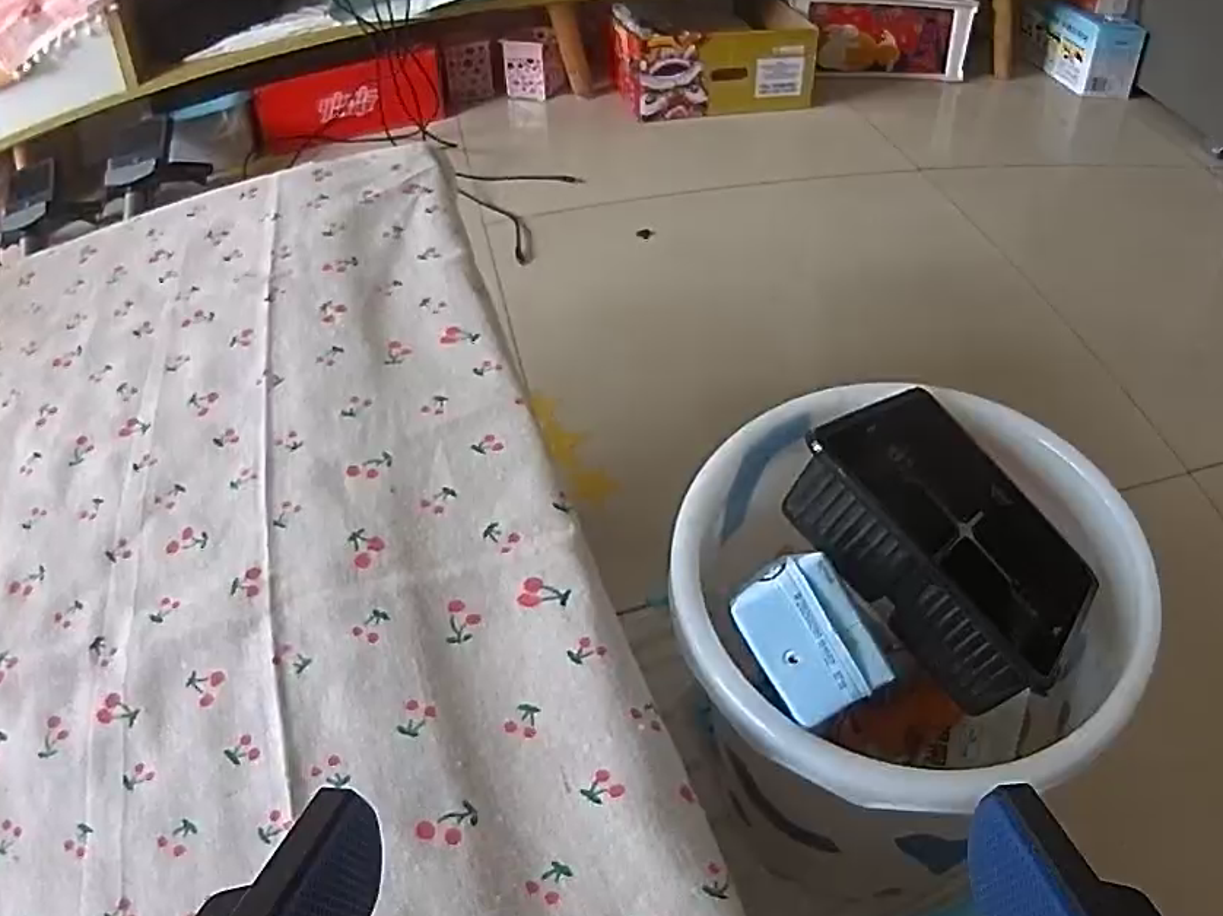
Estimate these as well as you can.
Query: If the robot kept only the left half of the image, would the part of the white bucket at column 1108, row 543 still be visible?
Result: no
Query: If the robot was trying to centre the black plastic tray at column 943, row 543, did its aim overshoot to the right?
Result: no
